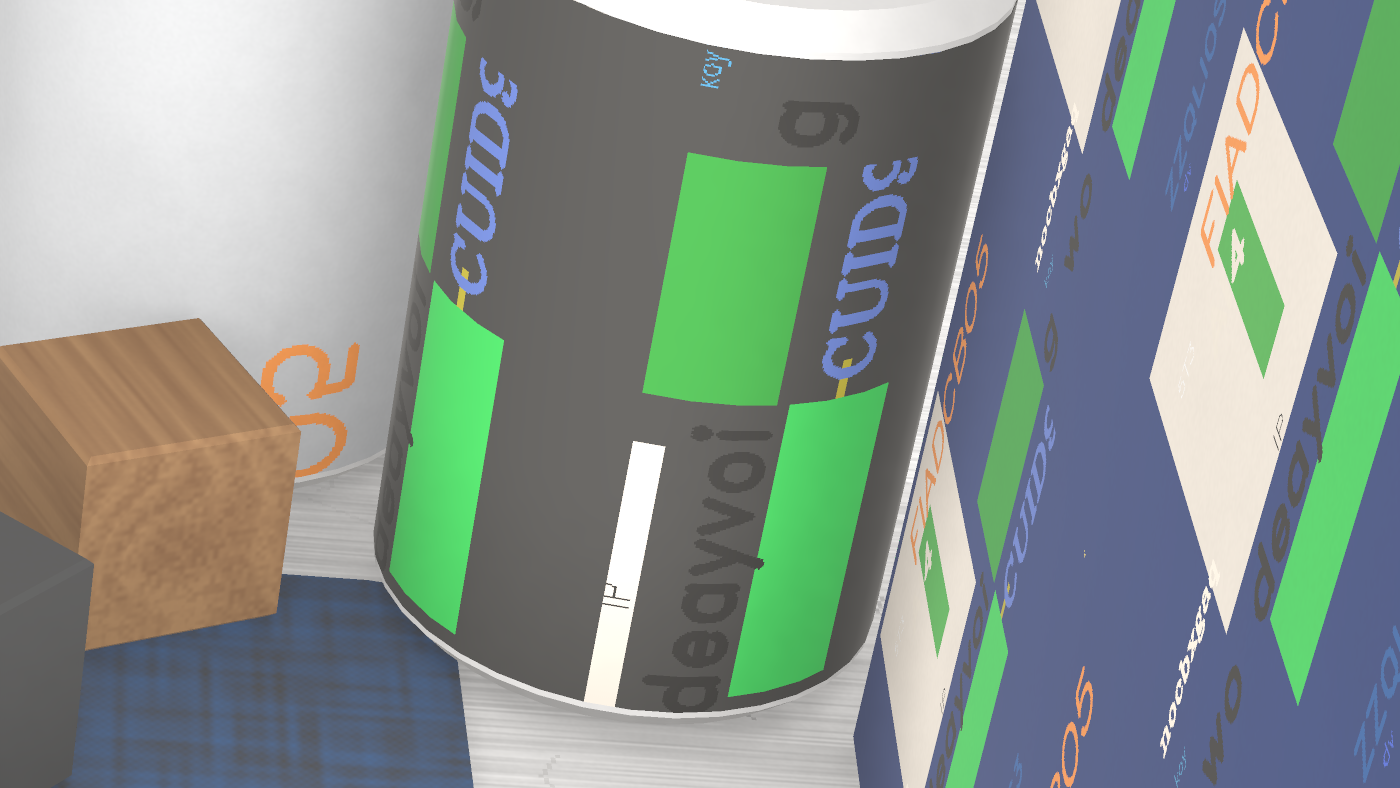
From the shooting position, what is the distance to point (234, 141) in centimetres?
50.9

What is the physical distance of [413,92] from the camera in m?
0.519

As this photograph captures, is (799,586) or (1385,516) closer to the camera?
(1385,516)

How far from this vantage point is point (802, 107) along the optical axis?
1.500 feet

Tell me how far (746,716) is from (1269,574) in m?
0.204

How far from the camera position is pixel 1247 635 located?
0.324m

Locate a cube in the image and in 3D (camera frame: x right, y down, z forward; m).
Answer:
[150, 474], at (-0.074, 0.011, 0.489)

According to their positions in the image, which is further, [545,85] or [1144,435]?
[545,85]

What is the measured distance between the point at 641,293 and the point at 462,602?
0.192 ft

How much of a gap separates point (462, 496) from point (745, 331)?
0.165ft

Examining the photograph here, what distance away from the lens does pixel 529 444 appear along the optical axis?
0.486 metres

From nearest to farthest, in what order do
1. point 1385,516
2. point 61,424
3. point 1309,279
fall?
point 1385,516 → point 1309,279 → point 61,424

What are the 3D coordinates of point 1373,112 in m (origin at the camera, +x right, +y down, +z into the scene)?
(0.057, -0.024, 0.307)

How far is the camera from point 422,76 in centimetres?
51.8

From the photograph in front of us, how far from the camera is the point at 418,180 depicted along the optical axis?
529 mm

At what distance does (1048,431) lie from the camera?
1.362 feet

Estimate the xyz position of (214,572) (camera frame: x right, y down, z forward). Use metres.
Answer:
(-0.067, 0.025, 0.504)

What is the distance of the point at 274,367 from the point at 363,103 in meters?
0.043
